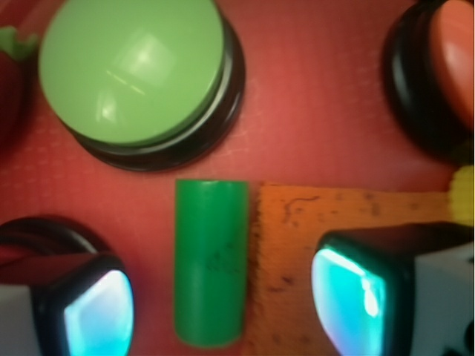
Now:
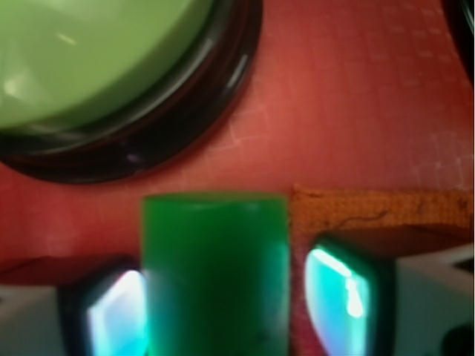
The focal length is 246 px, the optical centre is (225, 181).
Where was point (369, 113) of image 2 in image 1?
[308, 139]
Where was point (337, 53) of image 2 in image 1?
[291, 102]
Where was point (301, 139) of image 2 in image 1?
[266, 152]
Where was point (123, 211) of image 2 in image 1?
[161, 189]
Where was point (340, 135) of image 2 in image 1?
[289, 151]
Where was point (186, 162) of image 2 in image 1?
[199, 162]
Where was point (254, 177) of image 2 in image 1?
[238, 173]
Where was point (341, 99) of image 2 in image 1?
[291, 130]
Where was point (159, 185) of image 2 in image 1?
[183, 174]
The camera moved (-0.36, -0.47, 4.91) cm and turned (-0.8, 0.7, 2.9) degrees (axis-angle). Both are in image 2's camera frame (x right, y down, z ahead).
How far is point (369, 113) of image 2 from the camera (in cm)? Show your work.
Match in image 1: (308, 139)
Lens distortion: small
With the camera's turn undone = (308, 139) rotated by (0.8, -0.7, -2.9) degrees = (303, 132)
Disparity in x = 303 - 369 = -66 px
Pixels from centre = 303 - 225 = 78 px
Depth = (focal length · move right - pixels from centre · move ahead) / disparity = (246 · (-0.36) - 78 · 4.91) / (-66) = (-88.56 - 382.98) / (-66) = -471.54 / (-66) = 7.1 cm
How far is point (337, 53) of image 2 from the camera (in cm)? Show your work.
Match in image 1: (291, 102)
Lens distortion: too large to triangulate
Estimated depth ≈ 6.6 cm
